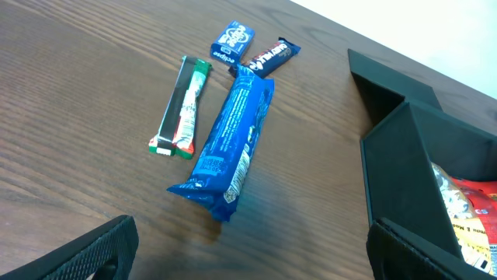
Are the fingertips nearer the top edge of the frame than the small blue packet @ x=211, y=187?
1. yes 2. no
2
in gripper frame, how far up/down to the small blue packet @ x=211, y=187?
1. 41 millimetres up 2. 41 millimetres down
2
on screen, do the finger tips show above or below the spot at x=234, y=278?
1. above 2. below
1
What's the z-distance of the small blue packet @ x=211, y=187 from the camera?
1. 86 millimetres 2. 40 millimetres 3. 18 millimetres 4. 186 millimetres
4
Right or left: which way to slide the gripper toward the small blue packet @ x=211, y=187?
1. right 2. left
2
